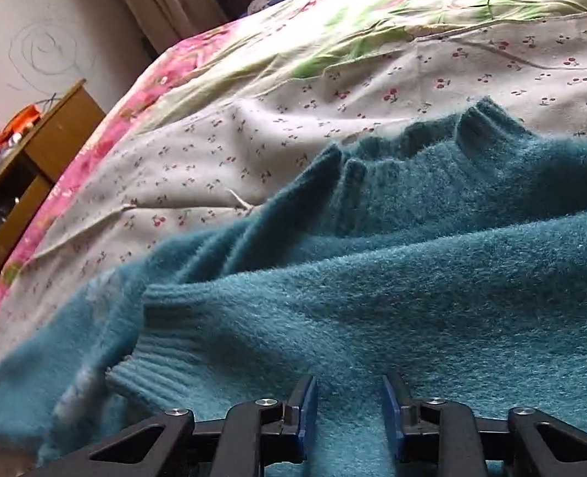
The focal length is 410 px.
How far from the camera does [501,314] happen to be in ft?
0.452

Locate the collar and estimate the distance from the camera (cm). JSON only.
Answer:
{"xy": [430, 142], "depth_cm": 22.0}

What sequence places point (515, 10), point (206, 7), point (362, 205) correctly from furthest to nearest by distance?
point (206, 7), point (515, 10), point (362, 205)

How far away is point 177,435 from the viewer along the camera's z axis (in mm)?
76

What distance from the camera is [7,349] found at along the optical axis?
41.8 cm

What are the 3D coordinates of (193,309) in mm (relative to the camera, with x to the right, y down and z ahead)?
(-56, 39, 222)

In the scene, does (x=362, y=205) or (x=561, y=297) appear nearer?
(x=561, y=297)

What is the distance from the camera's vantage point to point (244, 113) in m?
0.415

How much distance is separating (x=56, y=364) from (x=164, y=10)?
6.915 ft

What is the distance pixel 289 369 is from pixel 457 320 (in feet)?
0.244

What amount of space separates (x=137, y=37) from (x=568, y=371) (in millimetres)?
2514

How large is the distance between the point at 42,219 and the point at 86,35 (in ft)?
5.378

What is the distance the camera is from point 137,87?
3.382ft

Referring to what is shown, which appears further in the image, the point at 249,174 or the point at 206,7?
the point at 206,7

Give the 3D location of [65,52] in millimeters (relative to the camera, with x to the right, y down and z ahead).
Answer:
(-1179, -962, 1703)

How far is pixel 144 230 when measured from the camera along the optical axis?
0.355m

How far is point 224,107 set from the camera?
0.472 m

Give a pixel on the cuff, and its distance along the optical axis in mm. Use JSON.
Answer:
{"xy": [156, 351], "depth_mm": 225}

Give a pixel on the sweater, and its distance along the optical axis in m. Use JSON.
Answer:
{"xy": [513, 291], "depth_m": 0.138}

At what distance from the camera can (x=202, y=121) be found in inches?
18.29
